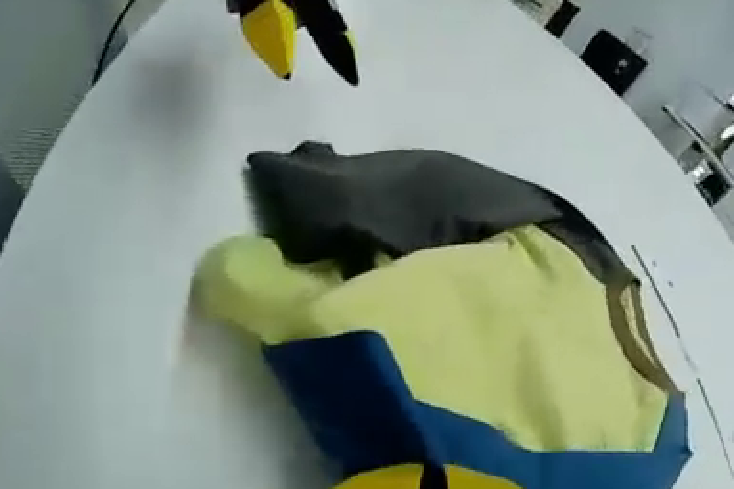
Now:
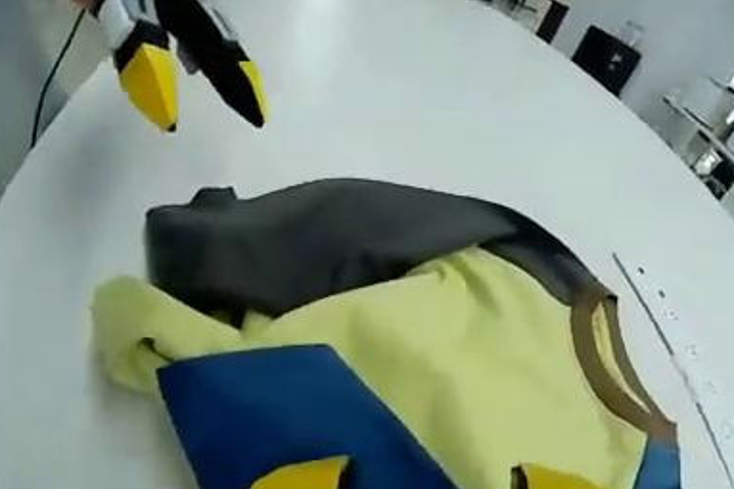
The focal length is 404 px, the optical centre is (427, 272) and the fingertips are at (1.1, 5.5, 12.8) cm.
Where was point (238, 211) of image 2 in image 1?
[347, 167]
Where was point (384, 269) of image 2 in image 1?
[469, 233]
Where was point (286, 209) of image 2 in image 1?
[390, 171]
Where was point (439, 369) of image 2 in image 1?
[518, 320]
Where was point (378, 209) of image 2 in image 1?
[463, 182]
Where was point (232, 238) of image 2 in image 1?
[355, 191]
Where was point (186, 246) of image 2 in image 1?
[310, 192]
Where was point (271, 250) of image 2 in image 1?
[387, 205]
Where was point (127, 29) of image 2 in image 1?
out of view
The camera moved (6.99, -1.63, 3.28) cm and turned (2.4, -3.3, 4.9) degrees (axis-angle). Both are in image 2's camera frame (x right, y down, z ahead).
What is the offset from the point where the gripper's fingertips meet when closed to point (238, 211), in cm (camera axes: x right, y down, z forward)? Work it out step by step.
In image 1: (347, 167)
Lens distortion: too large to triangulate
Depth ≈ 21.9 cm
Right of the camera ≈ -11.2 cm
Down from the camera ≈ -3.6 cm
Offset = (right, down, depth) - fingertips = (-11.2, -3.6, 21.9) - (1.1, 5.5, 12.8) = (-12.3, -9.1, 9.1) cm
If I closed now, would that point be between the fingertips? no
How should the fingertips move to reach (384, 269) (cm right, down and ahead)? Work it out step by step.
In image 1: (469, 233)
Lens distortion: small
Corrected for the turn = (469, 233) rotated by (-2.4, 3.3, -4.9) degrees = (490, 245)
Disparity in x = 490 - 384 = 106 px
Pixels from centre = 490 - 427 = 63 px
Depth = (focal length * move right - pixels from centre * move ahead) / disparity = (404 * 6.99 - 63 * 3.28) / 106 = (2823.96 - 206.64) / 106 = 2617.32 / 106 = 24.7 cm
Right of the camera = (x - centre x) * depth / focal length = (384 - 427) * 24.7 / 404 = -2.6 cm
Down from the camera = (y - centre y) * depth / focal length = (269 - 272) * 24.7 / 404 = -0.2 cm
Offset = (right, down, depth) - fingertips = (-2.6, -0.2, 24.7) - (1.1, 5.5, 12.8) = (-3.7, -5.7, 11.9) cm
If I closed now, would that point be between the fingertips? no
